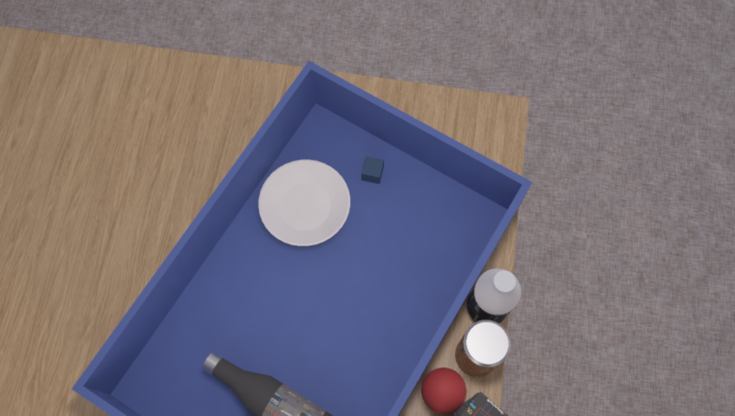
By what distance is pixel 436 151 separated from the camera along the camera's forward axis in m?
1.214

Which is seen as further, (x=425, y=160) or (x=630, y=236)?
(x=630, y=236)

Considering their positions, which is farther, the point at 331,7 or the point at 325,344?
the point at 331,7

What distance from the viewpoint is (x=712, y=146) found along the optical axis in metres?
2.293

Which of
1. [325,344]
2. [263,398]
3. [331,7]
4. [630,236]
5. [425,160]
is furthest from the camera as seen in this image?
[331,7]

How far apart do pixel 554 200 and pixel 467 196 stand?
1046mm

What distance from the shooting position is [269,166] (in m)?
1.277

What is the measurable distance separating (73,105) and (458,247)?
706mm

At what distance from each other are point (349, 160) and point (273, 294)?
0.847 ft

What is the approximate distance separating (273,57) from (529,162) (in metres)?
0.856

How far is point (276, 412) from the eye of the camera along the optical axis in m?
1.093

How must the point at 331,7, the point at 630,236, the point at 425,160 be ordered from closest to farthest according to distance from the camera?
the point at 425,160, the point at 630,236, the point at 331,7

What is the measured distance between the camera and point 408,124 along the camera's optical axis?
1.185 m

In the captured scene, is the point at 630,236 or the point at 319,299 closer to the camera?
the point at 319,299

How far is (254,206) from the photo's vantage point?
1259 millimetres

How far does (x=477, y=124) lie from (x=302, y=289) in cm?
41.0

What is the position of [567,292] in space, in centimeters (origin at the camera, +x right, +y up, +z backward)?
(56.1, -23.7, -214.6)

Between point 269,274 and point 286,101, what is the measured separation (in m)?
0.275

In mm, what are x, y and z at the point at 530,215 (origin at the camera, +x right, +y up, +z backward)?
(473, -21, -2222)

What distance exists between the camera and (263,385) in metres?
1.106

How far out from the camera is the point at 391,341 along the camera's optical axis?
118.5 cm

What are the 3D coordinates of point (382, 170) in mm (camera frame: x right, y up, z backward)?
(25, 63, -1269)

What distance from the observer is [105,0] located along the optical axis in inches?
97.25
